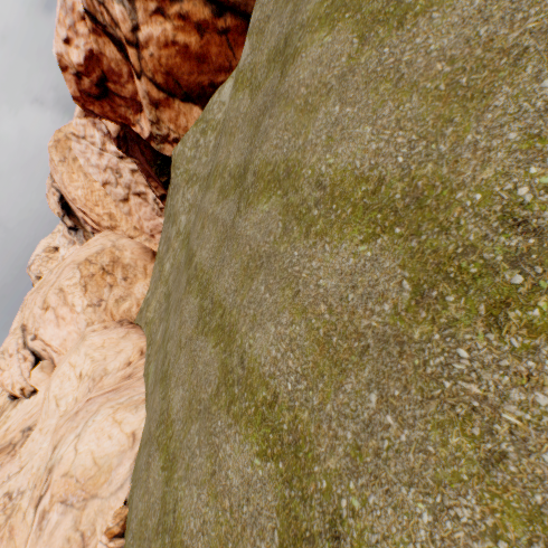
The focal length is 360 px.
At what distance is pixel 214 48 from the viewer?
767 inches

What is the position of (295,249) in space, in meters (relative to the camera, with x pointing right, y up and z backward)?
(0.31, 0.37, -5.65)

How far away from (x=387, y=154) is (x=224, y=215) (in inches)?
249

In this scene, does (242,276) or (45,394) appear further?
(45,394)

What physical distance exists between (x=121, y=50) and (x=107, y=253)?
15.8 meters

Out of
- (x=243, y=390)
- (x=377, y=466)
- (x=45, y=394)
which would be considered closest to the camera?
(x=377, y=466)

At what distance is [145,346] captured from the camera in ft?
66.7

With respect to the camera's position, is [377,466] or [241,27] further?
[241,27]

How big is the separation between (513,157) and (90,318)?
30913 millimetres

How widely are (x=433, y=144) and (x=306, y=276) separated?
2.16m

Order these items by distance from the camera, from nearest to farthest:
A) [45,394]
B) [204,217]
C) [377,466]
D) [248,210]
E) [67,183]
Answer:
[377,466]
[248,210]
[204,217]
[45,394]
[67,183]

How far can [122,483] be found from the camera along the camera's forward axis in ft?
36.8

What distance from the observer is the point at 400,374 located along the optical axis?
332 centimetres

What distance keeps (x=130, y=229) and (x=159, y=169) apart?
34.2m

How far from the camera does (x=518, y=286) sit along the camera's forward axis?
2.81 metres

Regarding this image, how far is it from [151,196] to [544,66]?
6047cm

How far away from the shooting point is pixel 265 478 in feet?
14.6

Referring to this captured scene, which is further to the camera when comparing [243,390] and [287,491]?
[243,390]

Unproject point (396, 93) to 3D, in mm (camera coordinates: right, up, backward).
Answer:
(1541, 2314, -4865)

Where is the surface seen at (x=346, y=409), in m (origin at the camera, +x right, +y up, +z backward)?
(0.73, -1.41, -3.74)

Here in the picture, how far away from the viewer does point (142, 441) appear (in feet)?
37.2

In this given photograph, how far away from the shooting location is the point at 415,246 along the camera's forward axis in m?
3.76

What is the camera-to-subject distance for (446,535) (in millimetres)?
2474
